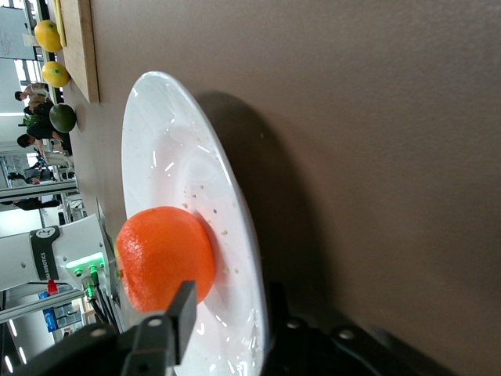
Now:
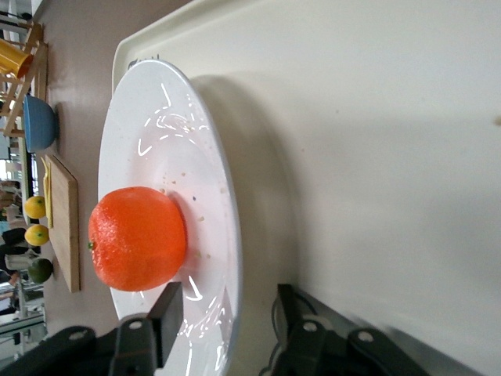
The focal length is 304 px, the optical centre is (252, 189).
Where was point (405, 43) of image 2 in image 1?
out of view
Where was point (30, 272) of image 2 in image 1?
[53, 119]
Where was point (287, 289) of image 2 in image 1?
on the gripper
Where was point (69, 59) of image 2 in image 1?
out of view
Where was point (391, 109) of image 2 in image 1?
out of view
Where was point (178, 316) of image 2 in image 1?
on the gripper
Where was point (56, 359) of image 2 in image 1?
on the gripper
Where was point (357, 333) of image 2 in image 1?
on the gripper
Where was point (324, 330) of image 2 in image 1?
on the gripper
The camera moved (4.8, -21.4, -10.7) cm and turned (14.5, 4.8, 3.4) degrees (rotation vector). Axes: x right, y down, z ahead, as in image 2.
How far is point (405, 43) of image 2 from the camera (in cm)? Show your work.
In image 1: out of view, so can't triangulate
Depth: about 10.0 cm
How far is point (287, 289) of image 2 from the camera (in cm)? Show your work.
In image 1: it moves with the camera, so can't triangulate
Depth: about 14.6 cm
